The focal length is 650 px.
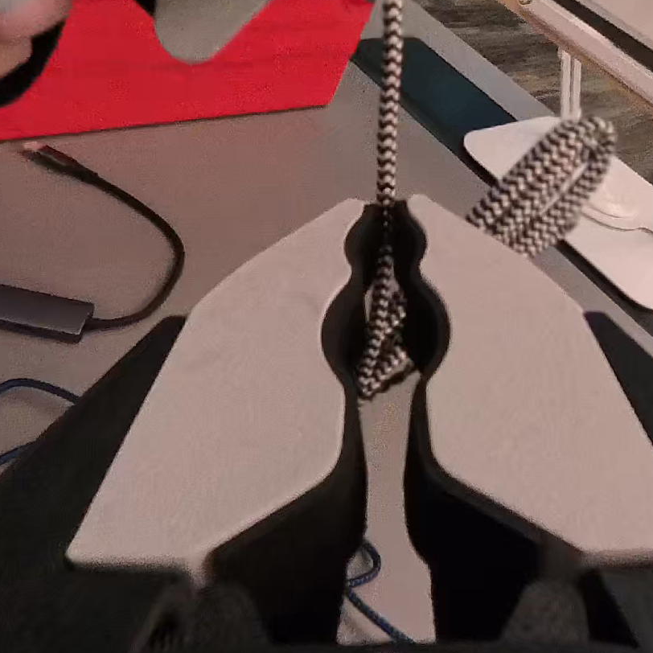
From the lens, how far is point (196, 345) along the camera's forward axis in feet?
0.308

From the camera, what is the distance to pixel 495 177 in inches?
20.49

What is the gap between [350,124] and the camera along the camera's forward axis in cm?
51.5

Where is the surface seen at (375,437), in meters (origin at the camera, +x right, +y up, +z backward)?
(0.027, -0.052, -0.335)

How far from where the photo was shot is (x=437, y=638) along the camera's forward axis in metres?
0.282

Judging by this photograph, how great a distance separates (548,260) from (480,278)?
0.392 meters

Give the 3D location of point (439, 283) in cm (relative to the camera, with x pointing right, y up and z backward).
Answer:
(1.8, 0.8, -10.1)

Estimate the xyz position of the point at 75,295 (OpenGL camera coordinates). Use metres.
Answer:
(-0.125, 0.020, -0.347)

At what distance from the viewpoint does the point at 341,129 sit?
50.8 cm

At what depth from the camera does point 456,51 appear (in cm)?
66.5

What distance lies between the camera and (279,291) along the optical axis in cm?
10.2

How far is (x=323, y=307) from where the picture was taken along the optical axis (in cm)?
9.8

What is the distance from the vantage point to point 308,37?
441 millimetres
